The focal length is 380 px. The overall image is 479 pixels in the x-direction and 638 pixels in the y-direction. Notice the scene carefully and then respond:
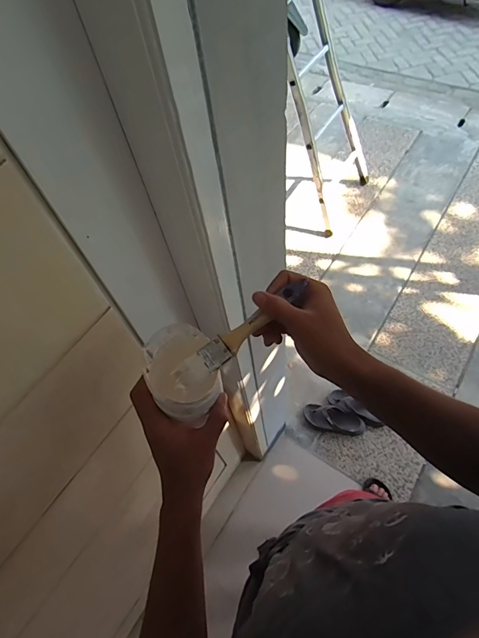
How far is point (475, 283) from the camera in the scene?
2.04 meters

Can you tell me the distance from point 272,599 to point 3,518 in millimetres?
423

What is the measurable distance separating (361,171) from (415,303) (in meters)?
1.00

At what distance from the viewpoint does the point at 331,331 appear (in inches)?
15.67

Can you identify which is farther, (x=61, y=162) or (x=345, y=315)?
(x=345, y=315)

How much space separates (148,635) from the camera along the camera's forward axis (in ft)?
1.32

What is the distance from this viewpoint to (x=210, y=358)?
1.304ft

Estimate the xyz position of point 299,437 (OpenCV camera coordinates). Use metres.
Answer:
(0.261, 0.521, 1.656)

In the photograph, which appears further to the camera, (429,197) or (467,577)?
(429,197)

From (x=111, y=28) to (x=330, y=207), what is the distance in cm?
216.1

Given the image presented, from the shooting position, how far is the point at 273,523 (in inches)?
62.23

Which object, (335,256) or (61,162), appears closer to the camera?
(61,162)

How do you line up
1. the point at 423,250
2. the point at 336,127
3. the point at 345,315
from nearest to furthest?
1. the point at 345,315
2. the point at 423,250
3. the point at 336,127

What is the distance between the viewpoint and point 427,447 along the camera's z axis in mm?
451

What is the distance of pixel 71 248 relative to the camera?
399mm

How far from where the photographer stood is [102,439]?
613mm

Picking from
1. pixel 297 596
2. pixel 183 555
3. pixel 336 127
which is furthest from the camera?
pixel 336 127

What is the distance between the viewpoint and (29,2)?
10.95 inches

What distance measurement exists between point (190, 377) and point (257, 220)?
0.27m

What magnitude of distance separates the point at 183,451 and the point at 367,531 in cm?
21.6

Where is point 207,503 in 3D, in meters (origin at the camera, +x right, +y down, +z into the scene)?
(-0.123, 0.721, 1.474)

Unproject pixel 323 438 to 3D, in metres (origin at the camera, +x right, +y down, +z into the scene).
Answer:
(0.366, 0.524, 1.656)

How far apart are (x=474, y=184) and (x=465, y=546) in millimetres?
2754
